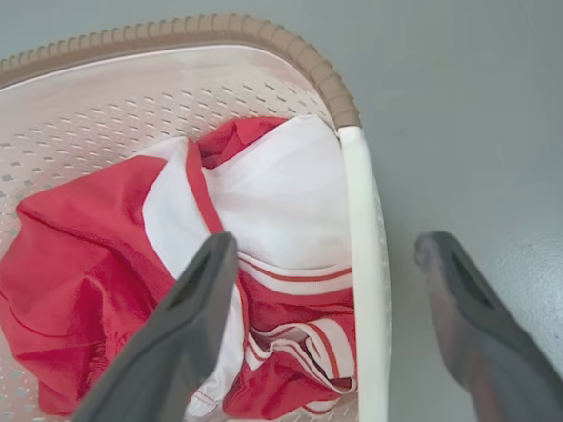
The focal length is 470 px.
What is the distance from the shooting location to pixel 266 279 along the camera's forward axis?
277mm

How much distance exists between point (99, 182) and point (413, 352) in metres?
0.23

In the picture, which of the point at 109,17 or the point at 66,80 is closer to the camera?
the point at 66,80

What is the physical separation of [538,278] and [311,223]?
141 mm

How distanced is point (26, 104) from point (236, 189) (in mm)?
131

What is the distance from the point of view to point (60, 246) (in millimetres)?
303

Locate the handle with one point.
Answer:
(365, 288)

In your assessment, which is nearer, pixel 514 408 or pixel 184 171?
pixel 514 408

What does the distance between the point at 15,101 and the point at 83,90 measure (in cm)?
4.2

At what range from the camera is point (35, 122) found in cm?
29.6

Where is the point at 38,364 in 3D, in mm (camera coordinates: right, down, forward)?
(-149, 95, 296)

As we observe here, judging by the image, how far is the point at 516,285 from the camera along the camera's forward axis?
0.28m

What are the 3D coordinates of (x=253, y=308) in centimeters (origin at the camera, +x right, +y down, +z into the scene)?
(-1.6, 6.0, 29.0)

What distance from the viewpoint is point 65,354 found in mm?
299

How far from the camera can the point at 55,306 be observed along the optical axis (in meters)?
0.28

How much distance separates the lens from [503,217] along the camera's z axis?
28.0 cm

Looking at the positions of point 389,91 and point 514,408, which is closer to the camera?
point 514,408

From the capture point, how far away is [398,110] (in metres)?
0.31
